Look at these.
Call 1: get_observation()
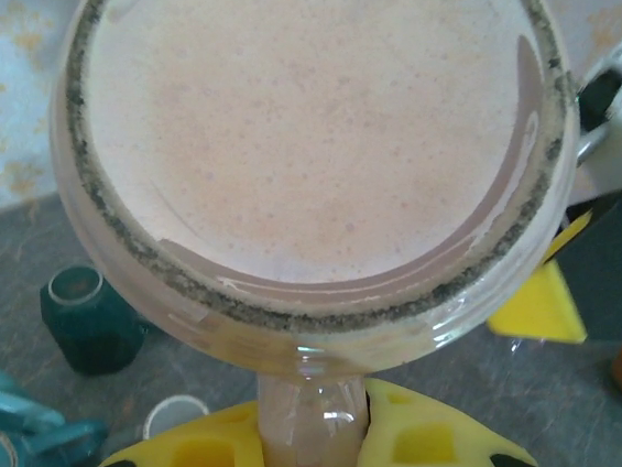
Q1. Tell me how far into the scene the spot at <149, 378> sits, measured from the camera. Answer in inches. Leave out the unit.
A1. 18.0

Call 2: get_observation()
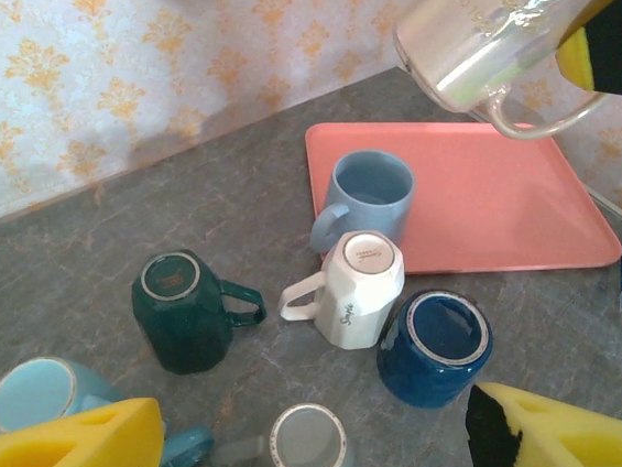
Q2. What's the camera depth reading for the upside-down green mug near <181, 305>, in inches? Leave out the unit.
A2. 13.4

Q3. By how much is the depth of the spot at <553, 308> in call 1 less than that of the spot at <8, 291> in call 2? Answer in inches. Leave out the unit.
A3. 11.0

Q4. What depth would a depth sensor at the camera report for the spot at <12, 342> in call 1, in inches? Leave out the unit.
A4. 18.2

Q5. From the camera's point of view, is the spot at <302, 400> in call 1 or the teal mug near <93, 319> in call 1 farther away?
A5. teal mug near <93, 319> in call 1

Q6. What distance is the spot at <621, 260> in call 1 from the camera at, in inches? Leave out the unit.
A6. 6.8

